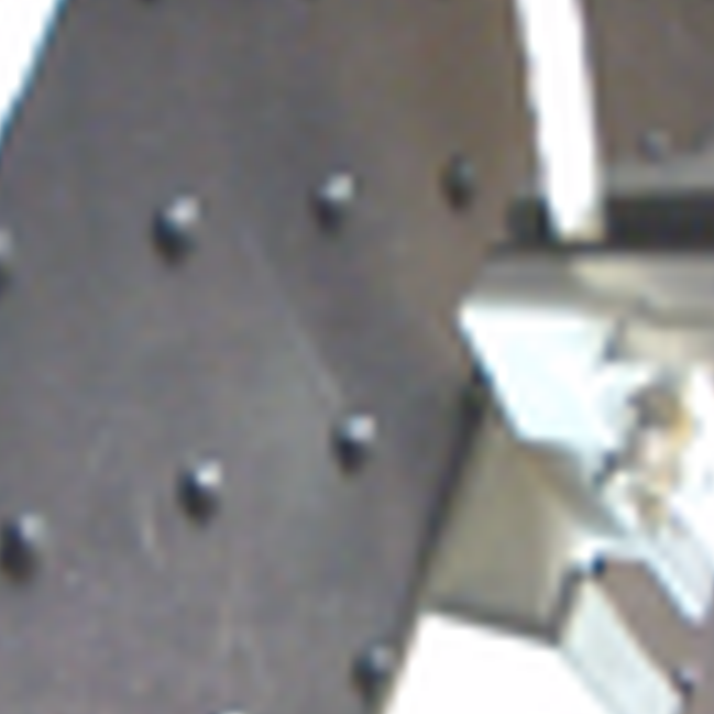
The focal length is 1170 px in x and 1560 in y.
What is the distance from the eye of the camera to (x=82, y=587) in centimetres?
13.4

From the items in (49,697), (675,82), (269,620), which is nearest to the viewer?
(49,697)

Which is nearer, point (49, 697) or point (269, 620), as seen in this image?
point (49, 697)

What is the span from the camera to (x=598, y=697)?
0.152 m

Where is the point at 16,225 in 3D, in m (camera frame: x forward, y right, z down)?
(0.129, -0.039, -0.011)

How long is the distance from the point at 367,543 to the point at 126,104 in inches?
2.24

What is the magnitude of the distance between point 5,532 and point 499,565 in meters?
0.076

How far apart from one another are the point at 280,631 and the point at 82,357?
0.040 metres

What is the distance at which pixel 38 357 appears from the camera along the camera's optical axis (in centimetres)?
13.1

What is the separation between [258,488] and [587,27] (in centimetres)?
8.6

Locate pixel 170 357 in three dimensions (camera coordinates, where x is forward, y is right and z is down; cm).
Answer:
(14.2, -2.3, 0.0)

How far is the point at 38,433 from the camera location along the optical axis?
13.1 centimetres

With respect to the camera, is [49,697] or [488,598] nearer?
[49,697]

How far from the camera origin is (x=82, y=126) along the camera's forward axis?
0.439 feet

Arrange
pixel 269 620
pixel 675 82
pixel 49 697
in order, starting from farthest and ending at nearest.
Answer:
pixel 675 82, pixel 269 620, pixel 49 697

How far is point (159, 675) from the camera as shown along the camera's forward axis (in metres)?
0.141

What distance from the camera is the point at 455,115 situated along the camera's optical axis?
17.3 centimetres

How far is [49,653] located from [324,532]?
4.1 centimetres

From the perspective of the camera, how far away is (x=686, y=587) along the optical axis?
0.166 m

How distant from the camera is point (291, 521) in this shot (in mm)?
154

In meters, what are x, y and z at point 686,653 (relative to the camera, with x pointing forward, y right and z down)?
(0.212, 0.062, 0.042)

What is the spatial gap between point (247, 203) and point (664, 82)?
94mm

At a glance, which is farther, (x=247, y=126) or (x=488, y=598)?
(x=488, y=598)
